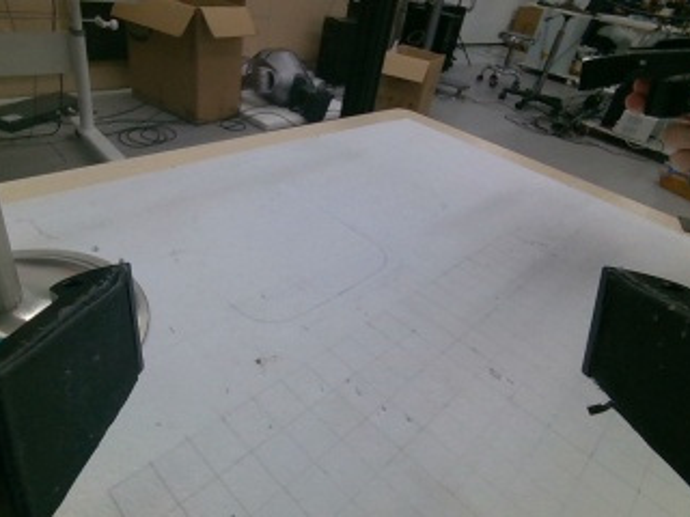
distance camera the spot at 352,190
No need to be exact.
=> around 486 millimeters
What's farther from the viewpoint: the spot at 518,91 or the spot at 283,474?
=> the spot at 518,91
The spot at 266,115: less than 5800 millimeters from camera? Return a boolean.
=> true
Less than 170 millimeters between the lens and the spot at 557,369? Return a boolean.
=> false
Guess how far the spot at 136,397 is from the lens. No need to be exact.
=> around 229 millimeters
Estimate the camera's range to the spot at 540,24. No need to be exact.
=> around 3703 millimeters
